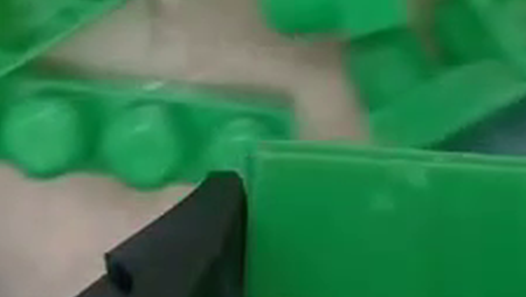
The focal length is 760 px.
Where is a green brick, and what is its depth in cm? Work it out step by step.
Pixel: (141, 132)
Edges: (93, 170), (100, 79)
Span in the image = √((100 − 93)² + (170 − 79)²) = 91 px
Actual span ≈ 3.2 cm
Depth = focal length × actual span ÷ span in the image = 760 × 3.2 ÷ 91 = 26.7 cm
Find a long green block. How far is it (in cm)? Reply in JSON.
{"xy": [391, 230], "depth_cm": 9.7}
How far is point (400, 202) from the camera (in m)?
0.097
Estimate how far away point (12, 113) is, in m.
0.253
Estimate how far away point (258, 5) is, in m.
0.270
